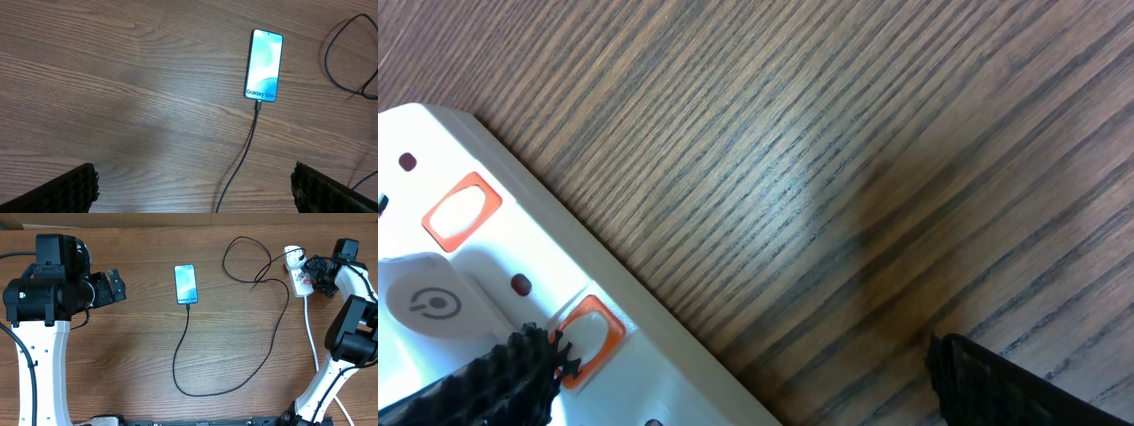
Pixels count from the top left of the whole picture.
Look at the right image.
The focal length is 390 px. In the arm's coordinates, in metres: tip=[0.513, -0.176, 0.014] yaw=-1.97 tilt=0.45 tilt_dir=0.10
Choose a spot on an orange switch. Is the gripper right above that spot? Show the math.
Orange switch: pixel (589, 337)
Going straight down, the gripper lands at: (768, 326)
Offset right in the picture ≈ -0.047 m
Offset up in the picture ≈ 0.000 m
Picture right, in the arm's axes = (cos(yaw), sin(yaw)) = (cos(-1.97), sin(-1.97)) = (-0.389, -0.921)
Picture up, in the arm's axes = (-sin(yaw), cos(yaw)) = (0.921, -0.389)
Move = offset right × picture right + offset up × picture up = -0.047 × (-0.389, -0.921) + 0.000 × (0.921, -0.389) = (0.018, 0.043) m
Goal = tip + move = (0.513, -0.176) + (0.018, 0.043) = (0.531, -0.133) m
Length of the move = √(0.018² + 0.043²) = 0.047 m
Lined up (within 0.02 m)? 0.047 ≥ 0.02, so no
